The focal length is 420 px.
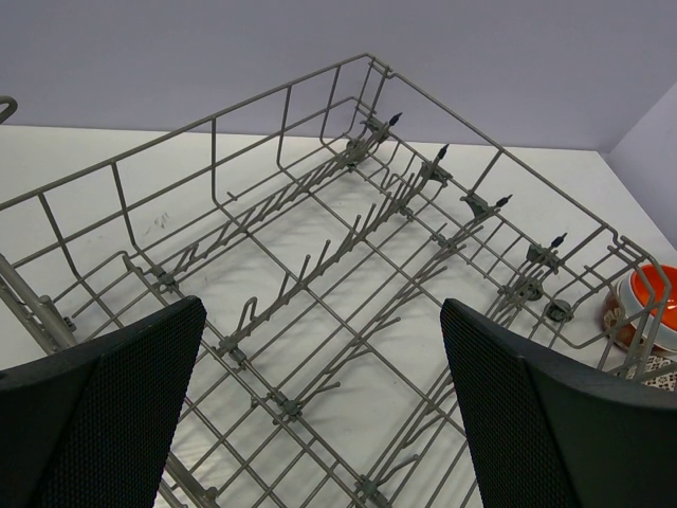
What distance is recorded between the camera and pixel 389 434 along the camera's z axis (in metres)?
0.41

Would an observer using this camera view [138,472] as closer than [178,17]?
Yes

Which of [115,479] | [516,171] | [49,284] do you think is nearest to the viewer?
[115,479]

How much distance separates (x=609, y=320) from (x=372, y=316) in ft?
1.13

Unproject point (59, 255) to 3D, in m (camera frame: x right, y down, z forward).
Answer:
(-0.305, -0.001, 0.451)

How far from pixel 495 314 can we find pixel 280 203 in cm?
31.1

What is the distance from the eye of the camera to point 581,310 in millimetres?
592

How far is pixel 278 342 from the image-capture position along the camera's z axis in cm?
44.5

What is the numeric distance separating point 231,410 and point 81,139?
0.43 metres

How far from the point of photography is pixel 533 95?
0.70 metres

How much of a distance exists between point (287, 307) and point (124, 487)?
0.38 m

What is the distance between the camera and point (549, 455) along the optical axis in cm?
7.3

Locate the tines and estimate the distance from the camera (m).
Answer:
(304, 285), 0.482 m

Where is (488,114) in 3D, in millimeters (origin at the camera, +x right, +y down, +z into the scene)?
(264, -247, 718)

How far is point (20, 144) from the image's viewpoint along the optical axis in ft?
1.75

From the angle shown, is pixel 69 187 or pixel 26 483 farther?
pixel 69 187

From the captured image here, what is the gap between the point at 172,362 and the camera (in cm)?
12.1

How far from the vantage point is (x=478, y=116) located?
718 mm
